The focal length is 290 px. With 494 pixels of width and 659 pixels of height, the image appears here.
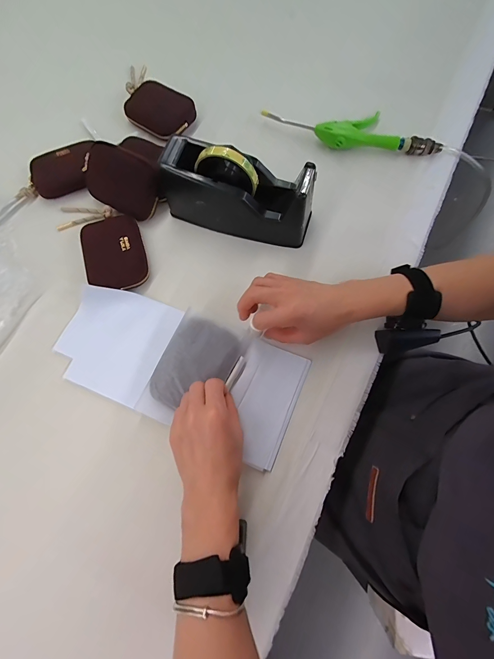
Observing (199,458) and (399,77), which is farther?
(399,77)

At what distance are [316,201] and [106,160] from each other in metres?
0.306

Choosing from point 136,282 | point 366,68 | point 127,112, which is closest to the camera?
point 136,282

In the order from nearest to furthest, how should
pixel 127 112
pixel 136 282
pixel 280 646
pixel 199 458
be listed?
pixel 199 458
pixel 136 282
pixel 127 112
pixel 280 646

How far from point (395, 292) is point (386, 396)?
22.1 cm

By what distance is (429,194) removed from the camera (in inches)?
17.35

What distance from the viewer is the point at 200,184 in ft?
1.201

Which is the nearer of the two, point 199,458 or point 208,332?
point 199,458

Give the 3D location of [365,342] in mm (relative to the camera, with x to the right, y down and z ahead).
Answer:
(157, 17, 390)

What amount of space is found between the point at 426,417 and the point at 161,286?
0.418 metres

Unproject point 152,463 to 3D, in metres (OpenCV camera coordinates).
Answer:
(-0.126, 0.179, 0.392)

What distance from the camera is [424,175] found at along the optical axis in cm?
44.8

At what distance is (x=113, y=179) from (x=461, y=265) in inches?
18.42

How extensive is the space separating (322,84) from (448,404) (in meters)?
0.783

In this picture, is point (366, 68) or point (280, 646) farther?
point (280, 646)

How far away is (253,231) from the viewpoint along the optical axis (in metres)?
0.416

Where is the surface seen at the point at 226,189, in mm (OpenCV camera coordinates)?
(-25, -174, 365)

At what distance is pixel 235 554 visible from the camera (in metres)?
0.250

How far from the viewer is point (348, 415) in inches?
14.54

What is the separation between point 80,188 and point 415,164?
52.1 cm

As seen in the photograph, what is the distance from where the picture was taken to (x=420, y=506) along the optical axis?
343mm

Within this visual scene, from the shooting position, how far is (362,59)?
22.16 inches

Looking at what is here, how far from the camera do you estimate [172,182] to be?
0.381m
